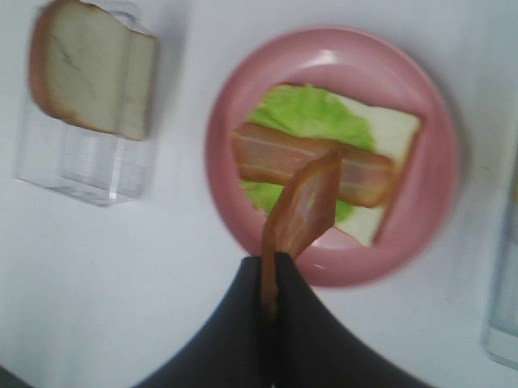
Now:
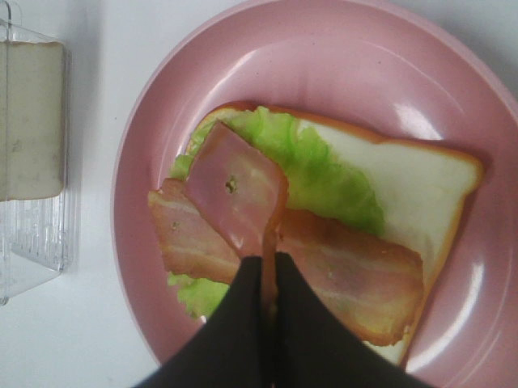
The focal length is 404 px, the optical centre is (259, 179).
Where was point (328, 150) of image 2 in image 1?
[345, 108]
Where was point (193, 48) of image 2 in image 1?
[269, 49]
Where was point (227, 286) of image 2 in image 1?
[282, 187]
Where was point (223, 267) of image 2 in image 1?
[280, 175]
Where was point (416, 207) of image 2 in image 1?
[390, 137]
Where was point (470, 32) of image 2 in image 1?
[419, 56]
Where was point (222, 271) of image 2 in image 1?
[280, 177]
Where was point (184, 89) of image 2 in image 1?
[257, 73]
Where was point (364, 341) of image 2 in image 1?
[359, 207]
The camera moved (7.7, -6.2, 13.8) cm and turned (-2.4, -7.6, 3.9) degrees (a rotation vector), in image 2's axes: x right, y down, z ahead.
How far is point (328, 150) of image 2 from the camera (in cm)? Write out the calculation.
Same point in image 1: (345, 108)
Lens distortion: small
Corrected for the turn = (345, 108) rotated by (2.4, 7.6, -3.9) degrees = (398, 80)
Parallax in x = 398 - 328 = 70 px
Pixels from centre = 398 - 259 = 139 px
Depth = (focal length × move right - pixels from centre × move ahead) / parallax = (404 × 7.7 - 139 × 13.8) / 70 = (3110.8 - 1918.2) / 70 = 1192.6 / 70 = 17.0 cm
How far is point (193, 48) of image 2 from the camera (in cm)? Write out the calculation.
Same point in image 1: (269, 49)
Lens distortion: small
Corrected for the turn = (269, 49) rotated by (2.4, 7.6, -3.9) degrees = (314, 26)
Parallax in x = 314 - 193 = 121 px
Pixels from centre = 314 - 259 = 55 px
Depth = (focal length × move right - pixels from centre × move ahead) / parallax = (404 × 7.7 - 55 × 13.8) / 121 = (3110.8 - 759) / 121 = 2351.8 / 121 = 19.4 cm
